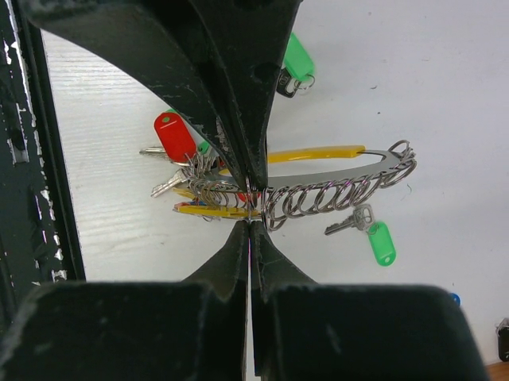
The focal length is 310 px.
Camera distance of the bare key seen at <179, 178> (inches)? About 10.1 in.
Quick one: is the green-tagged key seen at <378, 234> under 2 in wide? Yes.
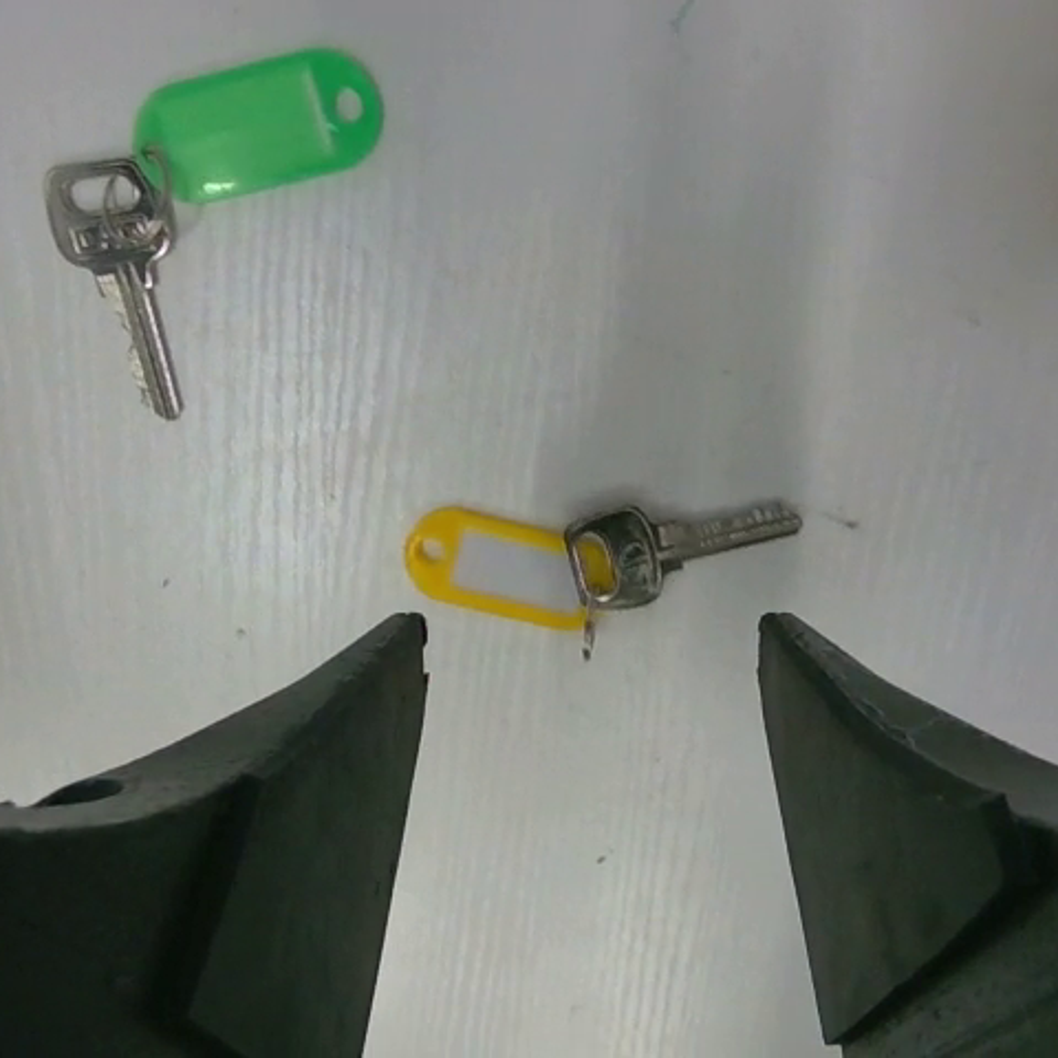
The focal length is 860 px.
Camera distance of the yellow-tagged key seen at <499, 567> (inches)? About 7.8 in.
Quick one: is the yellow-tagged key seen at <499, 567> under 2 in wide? Yes.
